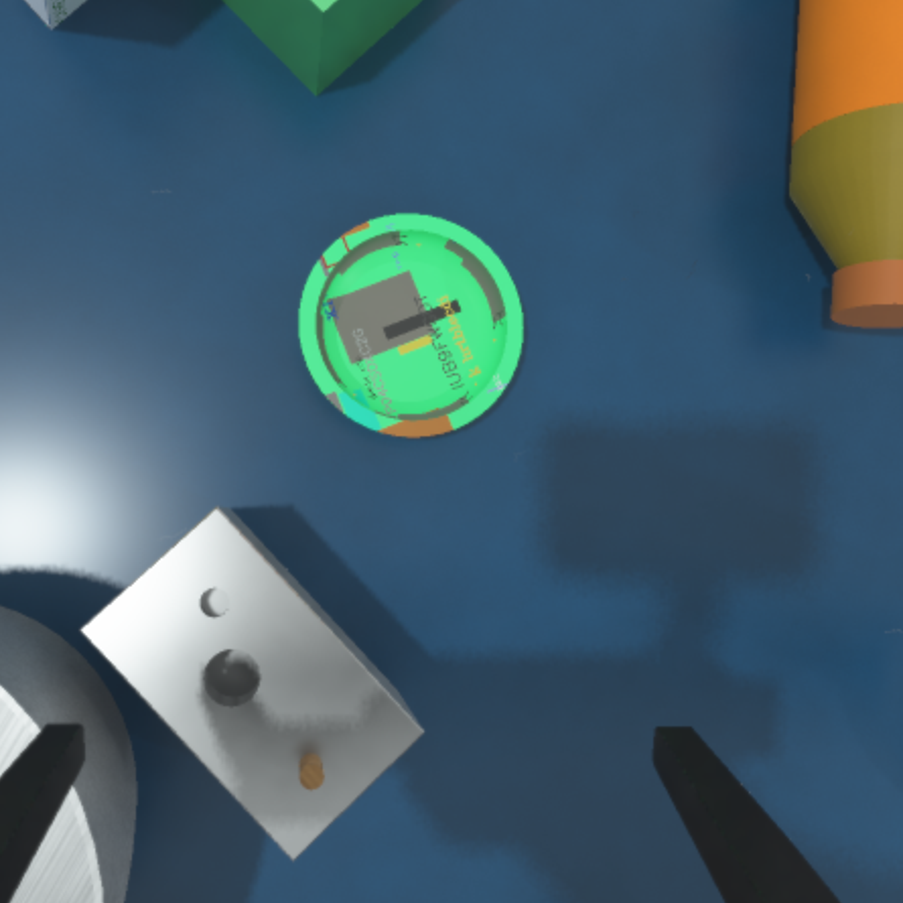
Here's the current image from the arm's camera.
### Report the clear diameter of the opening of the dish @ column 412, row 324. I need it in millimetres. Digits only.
59

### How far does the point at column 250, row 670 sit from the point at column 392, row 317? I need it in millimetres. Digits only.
118

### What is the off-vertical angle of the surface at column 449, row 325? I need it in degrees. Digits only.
90

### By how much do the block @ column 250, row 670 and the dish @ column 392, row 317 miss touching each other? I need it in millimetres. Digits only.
44

